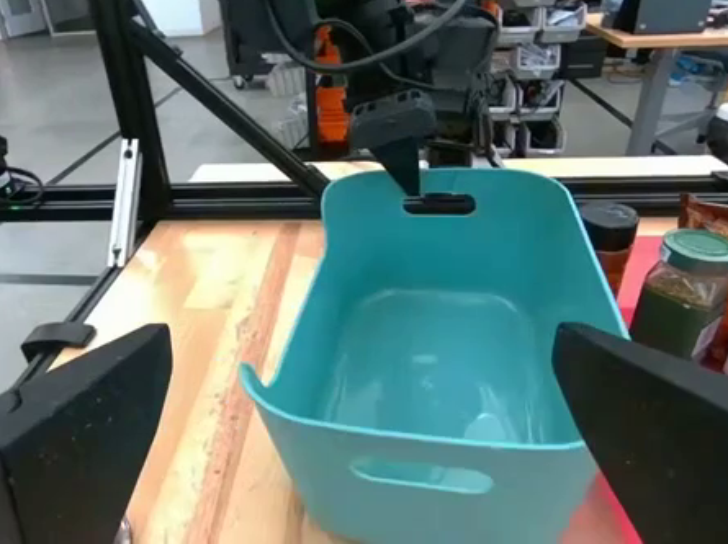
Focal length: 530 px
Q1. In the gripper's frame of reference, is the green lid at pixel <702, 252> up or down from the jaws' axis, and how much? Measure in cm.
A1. 6.3 cm down

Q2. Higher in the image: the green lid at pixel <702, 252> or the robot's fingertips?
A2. the green lid at pixel <702, 252>

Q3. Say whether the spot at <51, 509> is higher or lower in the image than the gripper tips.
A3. lower

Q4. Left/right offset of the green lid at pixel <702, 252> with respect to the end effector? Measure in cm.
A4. 24.3 cm right

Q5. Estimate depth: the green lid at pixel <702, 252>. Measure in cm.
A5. 33.8 cm

